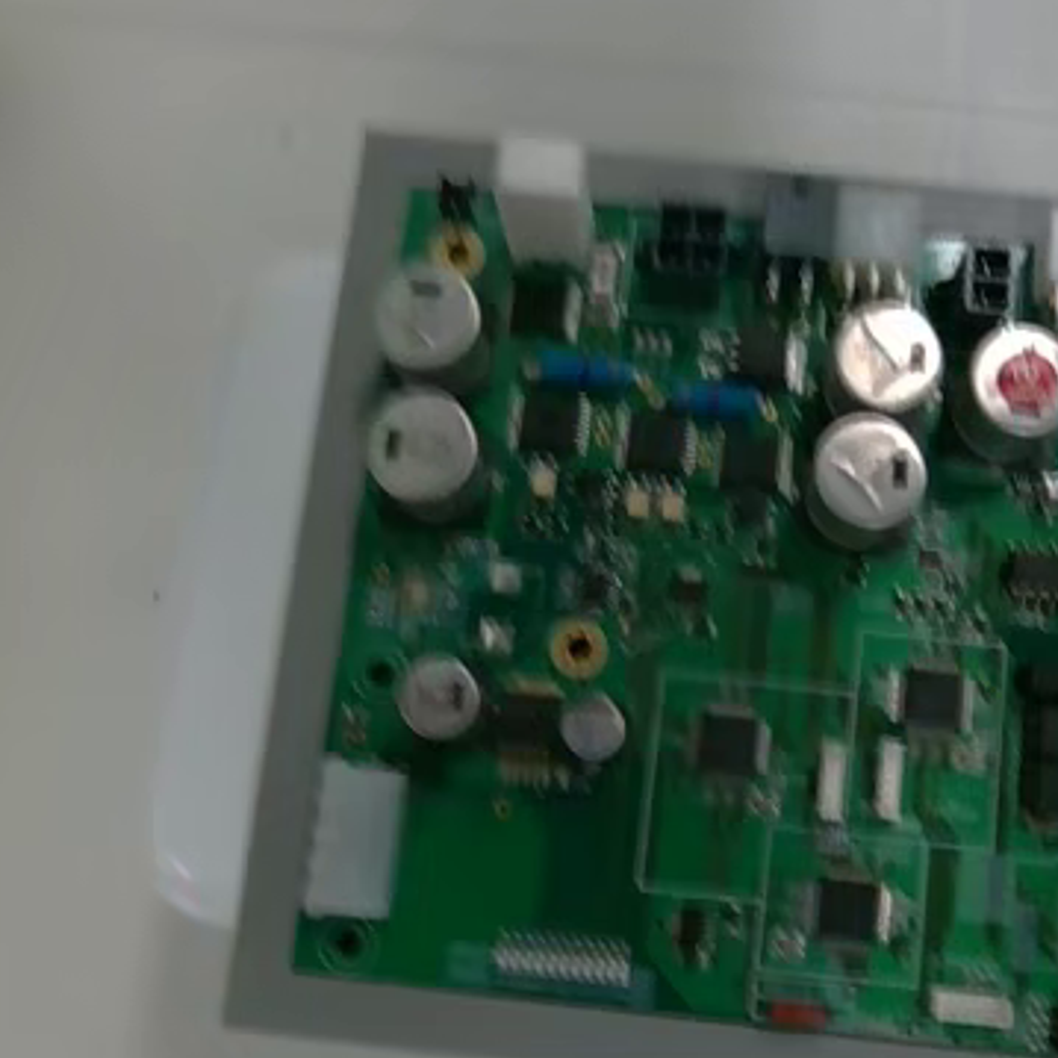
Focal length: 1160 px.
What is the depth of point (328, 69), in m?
0.383
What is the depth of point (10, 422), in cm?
36.2
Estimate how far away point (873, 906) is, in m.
0.190
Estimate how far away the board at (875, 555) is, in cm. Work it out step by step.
Real span ≈ 13.1 cm
Endpoints: (826, 1029), (906, 258)
Span in the image = √((906 - 826)² + (1029 - 258)²) = 775 px
Distance = focal length × real span / span in the image = 1160 × 13.1 / 775 = 19.6 cm
